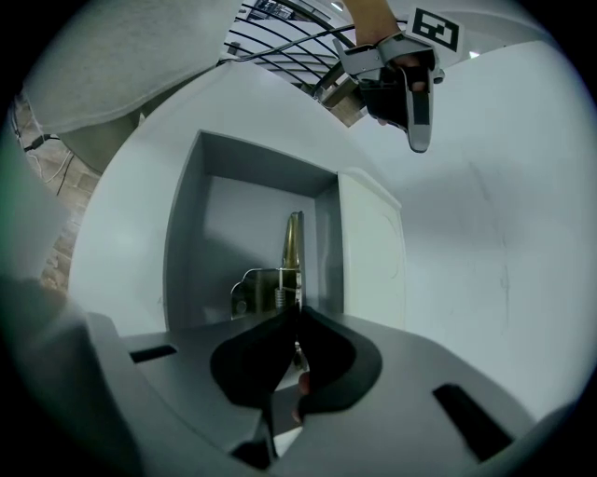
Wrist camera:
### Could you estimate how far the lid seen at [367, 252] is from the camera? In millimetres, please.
132 mm

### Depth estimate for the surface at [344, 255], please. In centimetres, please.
11.7 cm

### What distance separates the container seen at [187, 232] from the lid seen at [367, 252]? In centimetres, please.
15.9 cm

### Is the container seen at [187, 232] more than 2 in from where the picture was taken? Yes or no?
Yes

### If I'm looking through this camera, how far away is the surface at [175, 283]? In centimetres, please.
7.1 cm

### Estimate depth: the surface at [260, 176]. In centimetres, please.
13.6 cm

